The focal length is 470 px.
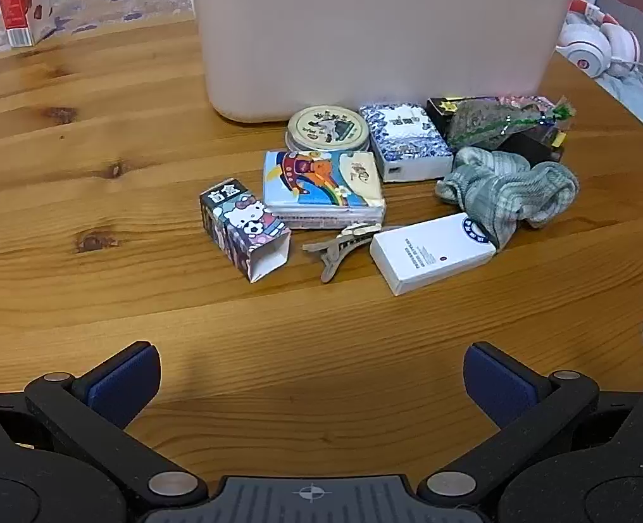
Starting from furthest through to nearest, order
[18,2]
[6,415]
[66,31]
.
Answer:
[66,31], [18,2], [6,415]

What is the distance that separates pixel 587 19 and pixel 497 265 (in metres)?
0.689

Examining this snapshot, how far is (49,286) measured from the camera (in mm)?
223

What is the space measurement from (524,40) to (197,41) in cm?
31.0

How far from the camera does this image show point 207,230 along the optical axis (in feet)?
0.826

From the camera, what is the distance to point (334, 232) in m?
0.259

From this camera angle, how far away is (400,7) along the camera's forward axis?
25.6cm

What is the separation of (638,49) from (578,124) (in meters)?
0.381

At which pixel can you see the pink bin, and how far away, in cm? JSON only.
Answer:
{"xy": [378, 28], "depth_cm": 26.7}

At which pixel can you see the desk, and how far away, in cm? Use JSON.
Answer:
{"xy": [61, 199], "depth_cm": 26.7}

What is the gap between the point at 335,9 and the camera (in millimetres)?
252

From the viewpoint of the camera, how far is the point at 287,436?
0.184 meters

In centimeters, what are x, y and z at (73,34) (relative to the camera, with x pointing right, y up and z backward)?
(-29.2, 26.3, -45.2)

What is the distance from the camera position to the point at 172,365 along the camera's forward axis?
20.2 centimetres

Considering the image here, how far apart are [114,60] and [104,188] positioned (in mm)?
203

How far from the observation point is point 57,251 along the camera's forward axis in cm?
24.0

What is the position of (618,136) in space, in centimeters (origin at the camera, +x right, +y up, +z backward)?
(27.3, 11.0, -35.9)

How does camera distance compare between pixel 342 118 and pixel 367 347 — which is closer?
pixel 367 347
